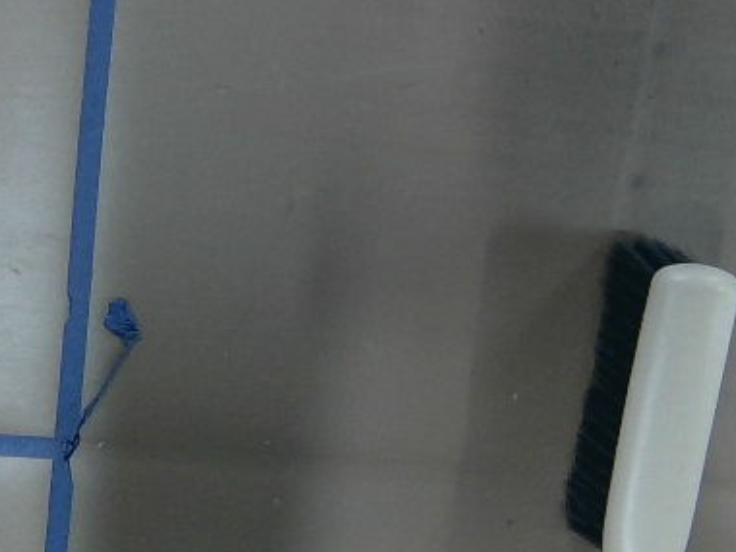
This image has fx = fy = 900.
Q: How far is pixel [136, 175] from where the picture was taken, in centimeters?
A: Somewhere near 37.8 centimeters.
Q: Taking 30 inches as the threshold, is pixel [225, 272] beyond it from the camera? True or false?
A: false
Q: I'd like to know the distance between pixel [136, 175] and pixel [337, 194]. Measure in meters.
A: That's roughly 0.087 meters.
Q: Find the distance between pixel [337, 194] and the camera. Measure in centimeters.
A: Approximately 39.5 centimeters.
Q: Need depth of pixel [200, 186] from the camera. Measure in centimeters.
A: It's roughly 38.4 centimeters from the lens.
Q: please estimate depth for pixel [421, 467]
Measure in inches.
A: It's 16.7 inches away.
